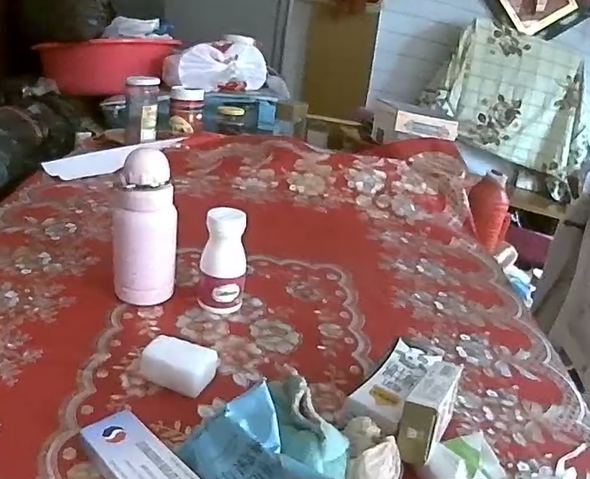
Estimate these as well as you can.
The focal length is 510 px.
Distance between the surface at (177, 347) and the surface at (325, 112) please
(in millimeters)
Roughly 2647 millimeters.
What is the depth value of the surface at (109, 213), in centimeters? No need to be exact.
It's 77 centimeters away.
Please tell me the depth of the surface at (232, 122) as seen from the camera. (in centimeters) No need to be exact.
114 centimeters or so.
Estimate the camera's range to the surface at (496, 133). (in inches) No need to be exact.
I'd estimate 114 inches.
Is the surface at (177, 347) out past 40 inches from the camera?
No.
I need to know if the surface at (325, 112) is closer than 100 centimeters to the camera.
No.
